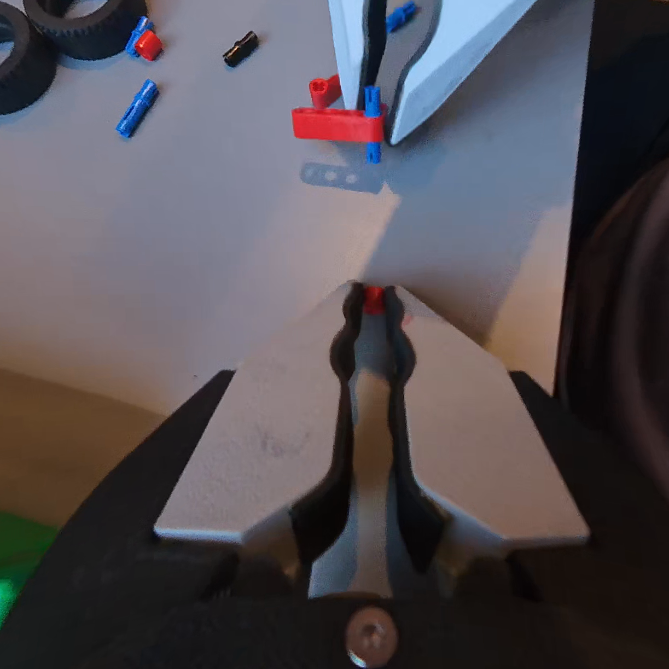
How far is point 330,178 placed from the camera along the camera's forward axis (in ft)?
0.547

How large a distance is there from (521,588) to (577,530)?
12 mm

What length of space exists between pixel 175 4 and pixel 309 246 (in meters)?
0.126

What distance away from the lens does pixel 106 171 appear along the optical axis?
17.8 cm

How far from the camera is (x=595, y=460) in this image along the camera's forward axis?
0.071 m

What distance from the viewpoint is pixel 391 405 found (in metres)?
0.141

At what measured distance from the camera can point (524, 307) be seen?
147mm

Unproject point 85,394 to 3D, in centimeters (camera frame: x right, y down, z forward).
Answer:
(-8.3, 2.0, 15.9)

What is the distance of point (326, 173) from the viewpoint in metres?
0.167

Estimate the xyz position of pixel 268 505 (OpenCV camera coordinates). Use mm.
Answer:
(-9, 26, 69)

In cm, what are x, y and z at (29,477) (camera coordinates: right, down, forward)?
(-9.8, 4.6, 15.5)

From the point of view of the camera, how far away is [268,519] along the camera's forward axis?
0.068 m

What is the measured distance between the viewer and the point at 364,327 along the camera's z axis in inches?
6.03

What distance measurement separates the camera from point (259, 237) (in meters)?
0.165
